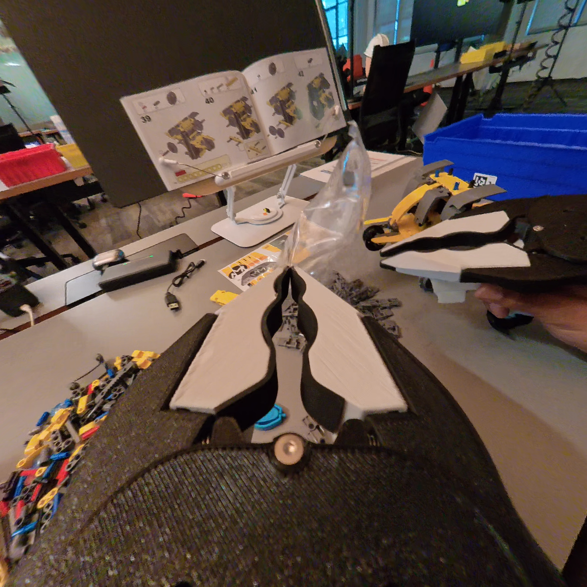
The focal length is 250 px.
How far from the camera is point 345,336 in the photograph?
86mm

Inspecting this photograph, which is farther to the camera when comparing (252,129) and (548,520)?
(252,129)

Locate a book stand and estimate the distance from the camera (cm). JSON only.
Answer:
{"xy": [260, 215], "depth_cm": 57.5}

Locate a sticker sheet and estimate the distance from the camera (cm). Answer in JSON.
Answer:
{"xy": [251, 270], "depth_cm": 43.9}

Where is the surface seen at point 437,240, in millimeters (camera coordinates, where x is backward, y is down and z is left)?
(-218, -47, -128)

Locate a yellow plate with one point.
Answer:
(224, 297)

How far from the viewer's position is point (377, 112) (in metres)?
1.974

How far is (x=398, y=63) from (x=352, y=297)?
2331 millimetres

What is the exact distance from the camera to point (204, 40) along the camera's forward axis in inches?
14.19

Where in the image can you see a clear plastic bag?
(333,206)

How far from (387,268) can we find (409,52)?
245.7 centimetres

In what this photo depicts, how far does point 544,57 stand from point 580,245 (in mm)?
6496

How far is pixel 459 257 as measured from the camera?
0.198 m

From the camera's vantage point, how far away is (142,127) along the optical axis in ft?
1.154

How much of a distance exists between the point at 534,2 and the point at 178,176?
6.917 meters

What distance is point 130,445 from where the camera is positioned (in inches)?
2.20

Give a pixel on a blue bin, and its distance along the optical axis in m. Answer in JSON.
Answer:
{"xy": [508, 149], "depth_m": 0.422}

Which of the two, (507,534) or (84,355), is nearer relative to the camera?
(507,534)

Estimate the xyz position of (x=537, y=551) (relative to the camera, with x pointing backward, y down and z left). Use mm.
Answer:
(-43, 45, -43)

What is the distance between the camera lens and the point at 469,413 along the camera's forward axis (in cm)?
22.2

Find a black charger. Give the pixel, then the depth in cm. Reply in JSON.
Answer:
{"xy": [136, 270], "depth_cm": 45.3}

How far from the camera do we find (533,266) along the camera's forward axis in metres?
0.172

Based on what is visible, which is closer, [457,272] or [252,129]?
[457,272]
